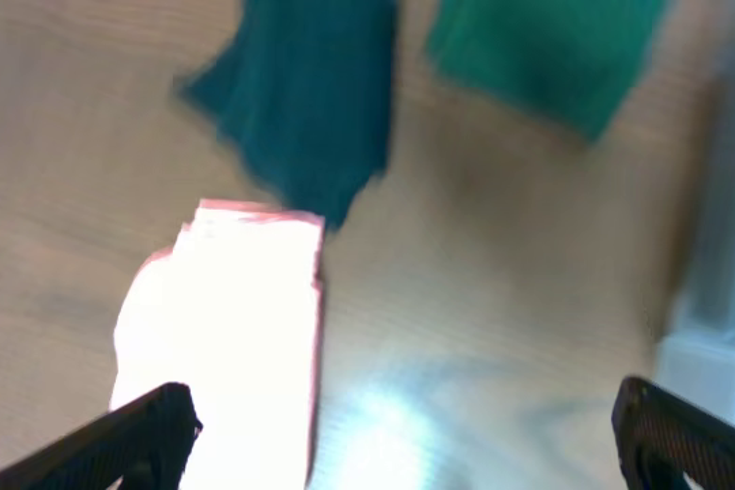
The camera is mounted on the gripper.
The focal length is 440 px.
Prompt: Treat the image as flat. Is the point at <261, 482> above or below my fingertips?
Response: below

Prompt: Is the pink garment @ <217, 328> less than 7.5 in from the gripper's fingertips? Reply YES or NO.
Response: NO

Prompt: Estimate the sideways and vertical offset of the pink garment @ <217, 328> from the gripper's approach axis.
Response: 5.3 in left, then 5.3 in down

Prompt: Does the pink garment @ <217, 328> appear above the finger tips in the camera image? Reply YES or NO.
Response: YES

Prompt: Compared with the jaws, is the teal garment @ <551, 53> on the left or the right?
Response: right

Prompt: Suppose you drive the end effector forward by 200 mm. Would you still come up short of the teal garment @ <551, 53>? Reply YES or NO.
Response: YES

